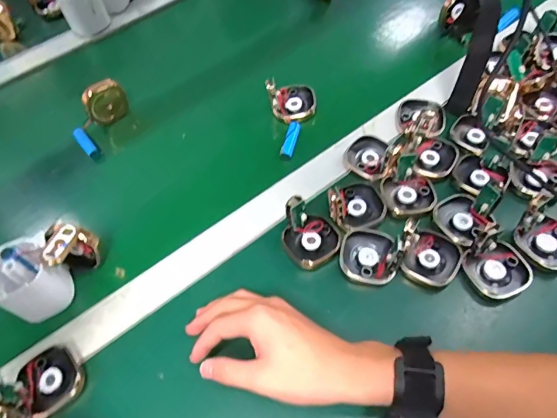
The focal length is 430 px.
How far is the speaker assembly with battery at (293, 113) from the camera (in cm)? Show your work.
Endpoints: (272, 77), (290, 158)
Real span ≈ 9.9 cm
Span in pixels = sqrt((290 - 272)^2 + (158 - 77)^2) = 83 px
Distance from the camera = focal length * real span / span in pixels = 430 * 9.9 / 83 = 51.3 cm
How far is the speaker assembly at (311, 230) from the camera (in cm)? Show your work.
Endpoints: (285, 204), (338, 250)
Real span ≈ 6.8 cm
Span in pixels = sqrt((338 - 285)^2 + (250 - 204)^2) = 70 px
Distance from the camera = focal length * real span / span in pixels = 430 * 6.8 / 70 = 41.8 cm
